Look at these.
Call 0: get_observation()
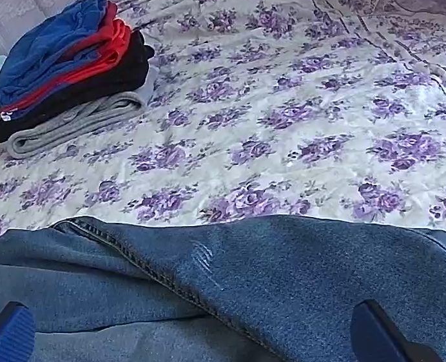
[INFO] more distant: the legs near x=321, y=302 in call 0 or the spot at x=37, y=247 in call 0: The spot at x=37, y=247 in call 0.
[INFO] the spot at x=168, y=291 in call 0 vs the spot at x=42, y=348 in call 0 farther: The spot at x=168, y=291 in call 0.
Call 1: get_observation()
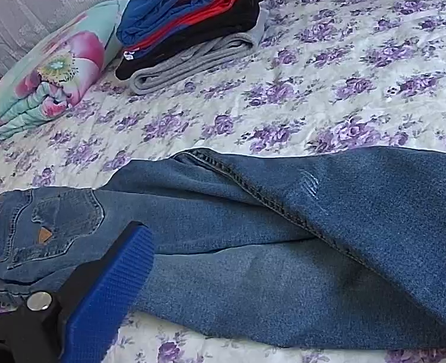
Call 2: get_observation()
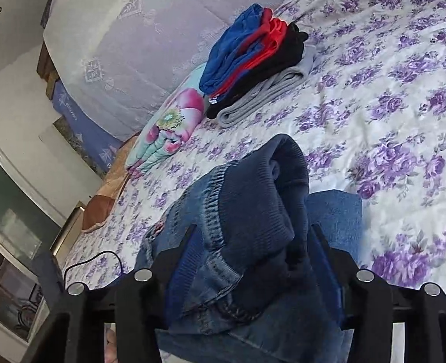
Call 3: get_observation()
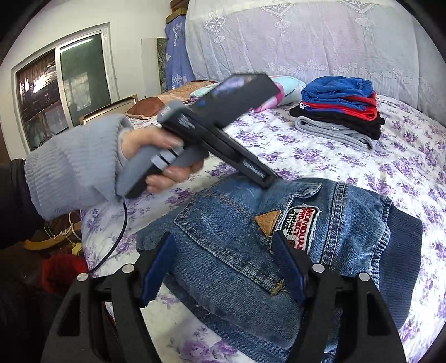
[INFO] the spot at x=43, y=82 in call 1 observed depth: 27.1 inches.
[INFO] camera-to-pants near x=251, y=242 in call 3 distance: 4.7 inches.
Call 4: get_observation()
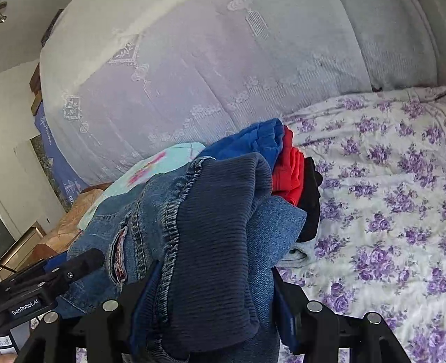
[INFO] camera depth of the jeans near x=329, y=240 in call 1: 8.6 inches.
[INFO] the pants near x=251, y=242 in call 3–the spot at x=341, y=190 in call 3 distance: 3.4 inches.
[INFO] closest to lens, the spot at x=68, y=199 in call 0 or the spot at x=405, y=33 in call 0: The spot at x=68, y=199 in call 0.
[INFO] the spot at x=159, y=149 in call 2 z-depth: 30.0 inches.
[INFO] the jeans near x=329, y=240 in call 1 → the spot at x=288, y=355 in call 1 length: 3.0 inches.
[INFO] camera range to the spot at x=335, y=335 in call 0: 7.4 inches.
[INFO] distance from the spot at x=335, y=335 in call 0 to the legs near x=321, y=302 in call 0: 0.9 inches.
